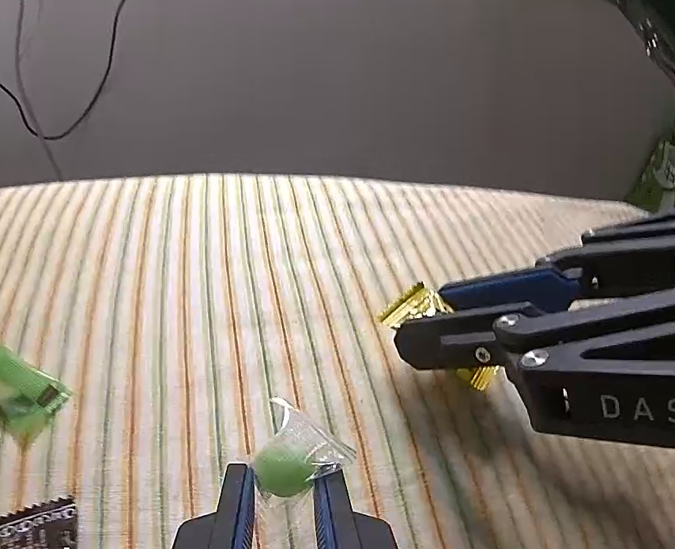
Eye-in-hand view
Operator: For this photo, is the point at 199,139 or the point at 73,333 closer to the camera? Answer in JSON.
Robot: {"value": "point at 73,333"}
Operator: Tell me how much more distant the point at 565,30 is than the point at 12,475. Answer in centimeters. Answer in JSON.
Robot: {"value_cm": 48.2}
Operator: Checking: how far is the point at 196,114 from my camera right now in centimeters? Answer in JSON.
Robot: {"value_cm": 56.6}
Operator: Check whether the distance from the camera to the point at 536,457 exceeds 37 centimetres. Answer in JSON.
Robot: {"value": false}
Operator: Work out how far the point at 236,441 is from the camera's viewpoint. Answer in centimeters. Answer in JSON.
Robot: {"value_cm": 14.8}
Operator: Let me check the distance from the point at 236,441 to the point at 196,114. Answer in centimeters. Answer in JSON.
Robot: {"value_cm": 50.9}
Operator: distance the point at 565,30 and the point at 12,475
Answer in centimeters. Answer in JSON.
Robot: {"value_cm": 78.5}
